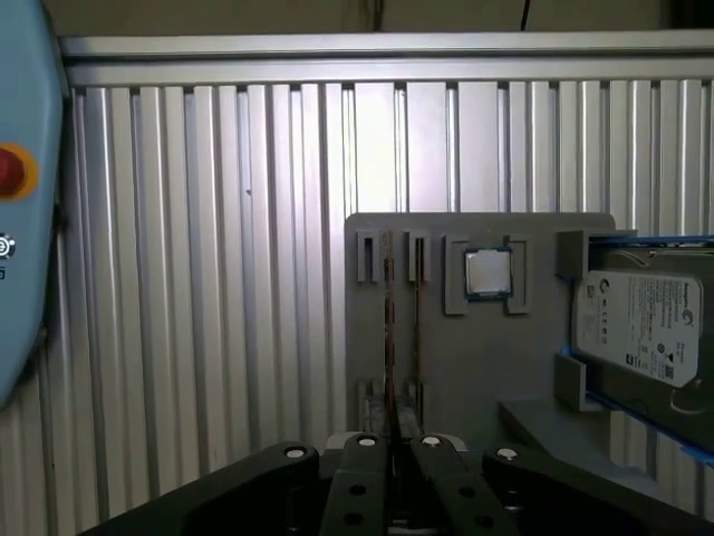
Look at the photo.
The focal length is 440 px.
1. Find the distance between the spot at (156, 97) and the camera.
1) 7.8 inches
2) 12.9 inches
2
2. Find the distance between the spot at (137, 176) and the camera.
1) 13.0 inches
2) 34.7 inches
3) 21.3 inches
1
3. Find the distance between the spot at (556, 64) and the camera.
1) 13.1 inches
2) 6.9 inches
1
